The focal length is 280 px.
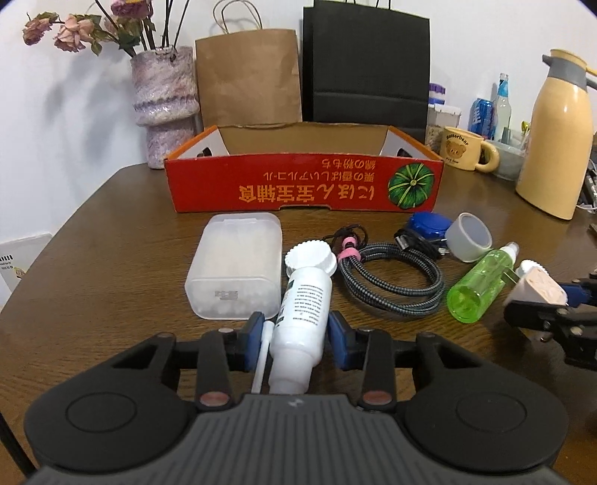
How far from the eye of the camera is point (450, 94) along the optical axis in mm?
587

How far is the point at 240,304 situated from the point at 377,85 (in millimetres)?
497

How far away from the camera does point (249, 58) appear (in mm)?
445

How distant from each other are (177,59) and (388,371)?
544 mm

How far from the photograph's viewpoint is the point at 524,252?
25.3 cm

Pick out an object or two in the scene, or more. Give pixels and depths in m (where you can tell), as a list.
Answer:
- dark wooden worktop (112, 239): 0.283 m
- braided cable (392, 276)
- frosted plastic case (237, 267): 0.183 m
- red cardboard box (304, 187): 0.307 m
- white spray bottle (304, 310): 0.139 m

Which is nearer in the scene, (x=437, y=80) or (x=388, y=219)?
(x=388, y=219)

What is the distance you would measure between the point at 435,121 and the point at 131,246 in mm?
624

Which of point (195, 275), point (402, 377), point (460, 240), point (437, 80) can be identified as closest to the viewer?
point (402, 377)

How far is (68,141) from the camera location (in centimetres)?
49.5

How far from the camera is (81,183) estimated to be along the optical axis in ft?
1.853

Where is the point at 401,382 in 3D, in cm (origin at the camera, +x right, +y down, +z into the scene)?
(6.3, 8.0, 14.5)

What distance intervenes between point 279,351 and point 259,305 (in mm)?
63

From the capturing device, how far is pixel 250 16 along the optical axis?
1.424 ft

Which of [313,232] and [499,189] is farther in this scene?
[499,189]

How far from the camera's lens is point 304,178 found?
0.300 metres

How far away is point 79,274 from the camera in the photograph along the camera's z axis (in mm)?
228

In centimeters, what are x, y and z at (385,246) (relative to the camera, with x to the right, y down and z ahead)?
(8.1, -0.3, 24.2)
